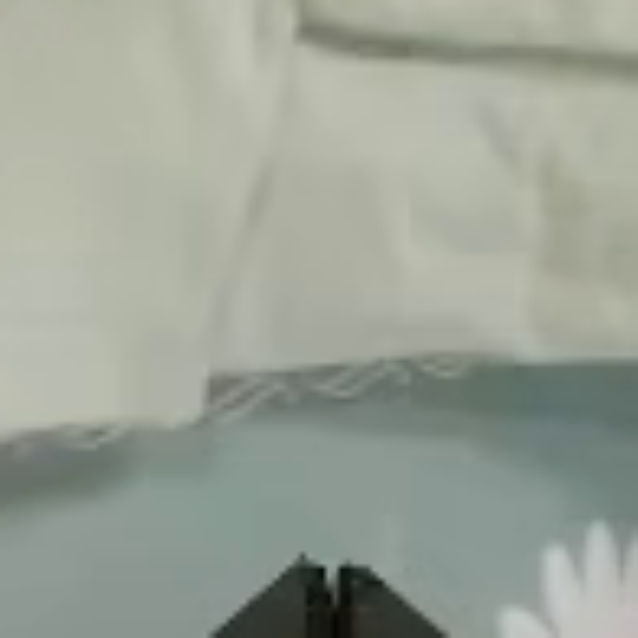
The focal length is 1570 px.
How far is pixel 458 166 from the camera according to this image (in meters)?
0.403

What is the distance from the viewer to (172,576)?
0.343m

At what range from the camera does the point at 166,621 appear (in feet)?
1.119

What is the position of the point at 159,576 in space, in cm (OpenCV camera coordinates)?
(-3.5, 5.6, 34.1)

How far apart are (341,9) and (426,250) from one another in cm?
6.3

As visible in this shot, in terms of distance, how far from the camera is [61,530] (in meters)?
0.326

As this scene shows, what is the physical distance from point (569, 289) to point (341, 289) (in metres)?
0.082

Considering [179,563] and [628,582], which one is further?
[628,582]

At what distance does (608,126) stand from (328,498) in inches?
5.60

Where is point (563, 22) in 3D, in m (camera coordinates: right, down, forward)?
(0.066, -0.080, 0.427)

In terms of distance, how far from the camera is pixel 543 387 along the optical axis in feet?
1.382

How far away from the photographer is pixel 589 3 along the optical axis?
432mm

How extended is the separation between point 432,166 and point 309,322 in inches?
2.24

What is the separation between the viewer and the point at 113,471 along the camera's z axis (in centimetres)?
33.5

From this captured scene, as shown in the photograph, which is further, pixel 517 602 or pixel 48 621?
pixel 517 602

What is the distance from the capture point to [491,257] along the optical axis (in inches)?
16.13

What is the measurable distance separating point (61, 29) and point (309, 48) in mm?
67

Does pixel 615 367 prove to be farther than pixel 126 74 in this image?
Yes

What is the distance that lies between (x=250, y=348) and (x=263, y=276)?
17mm

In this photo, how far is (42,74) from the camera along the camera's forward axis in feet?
1.069

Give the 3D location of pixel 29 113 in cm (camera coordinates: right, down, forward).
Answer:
(-5.9, -4.2, 32.4)
